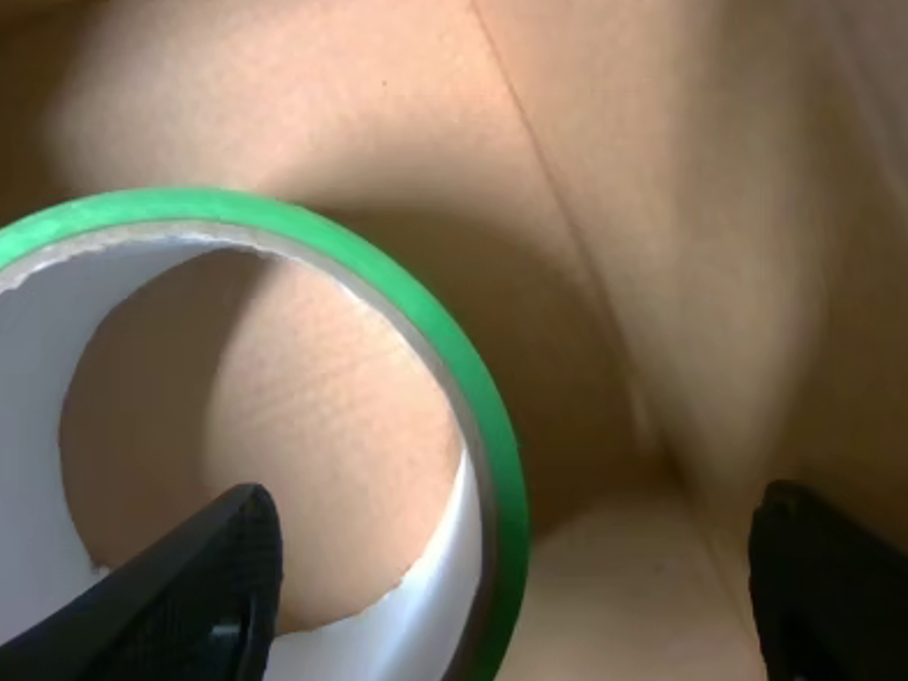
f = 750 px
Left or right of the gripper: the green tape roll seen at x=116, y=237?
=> Left for the green tape roll seen at x=116, y=237.
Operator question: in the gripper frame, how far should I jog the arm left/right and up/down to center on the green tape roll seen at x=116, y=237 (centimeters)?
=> Move the gripper 4.9 centimeters left and 3.6 centimeters up.
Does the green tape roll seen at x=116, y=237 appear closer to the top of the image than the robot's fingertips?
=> Yes.
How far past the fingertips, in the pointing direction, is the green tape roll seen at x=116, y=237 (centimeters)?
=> 1.4 centimeters.
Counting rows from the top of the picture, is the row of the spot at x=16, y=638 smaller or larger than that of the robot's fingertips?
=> The row number is larger for the spot at x=16, y=638.
